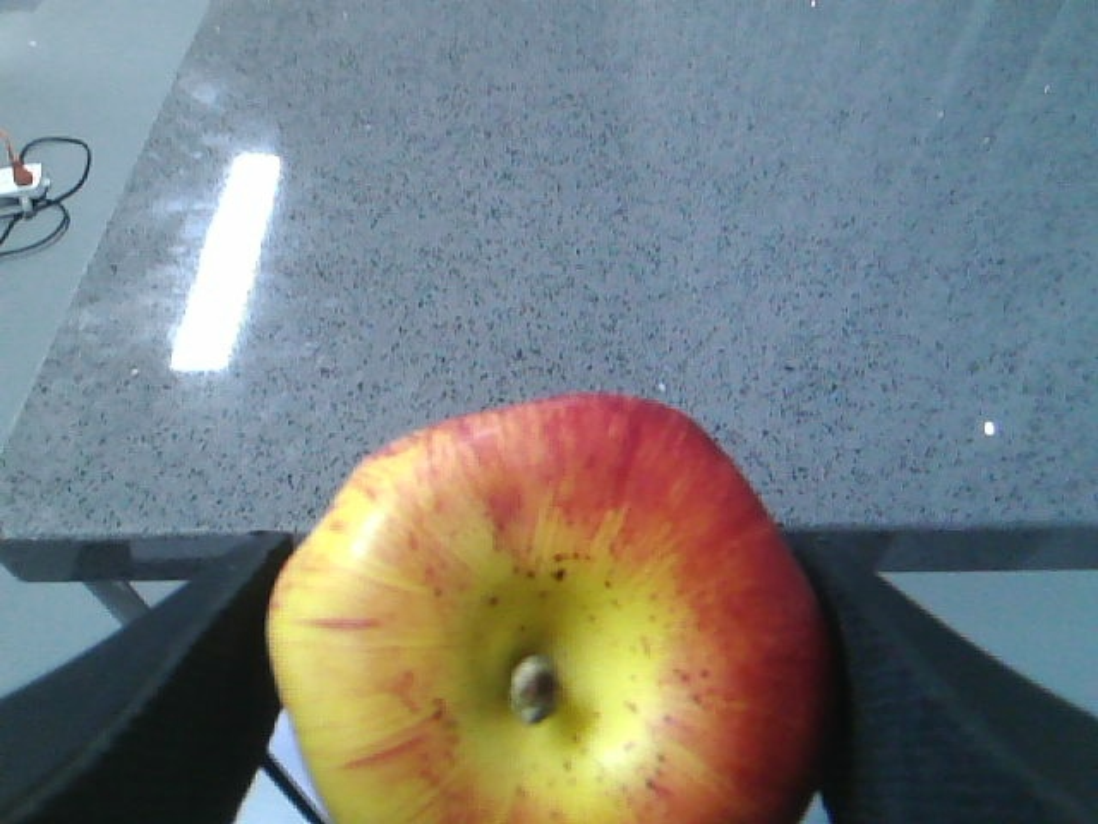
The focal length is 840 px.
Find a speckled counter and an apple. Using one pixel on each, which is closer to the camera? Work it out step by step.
Speckled counter: at (568, 205), depth ≈ 46.1 cm
Apple: at (551, 565), depth ≈ 9.4 cm
Depths: 9.4 < 46.1
Closer: apple
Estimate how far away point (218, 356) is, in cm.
38.6
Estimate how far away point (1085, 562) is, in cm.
35.0
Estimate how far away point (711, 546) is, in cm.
9.5
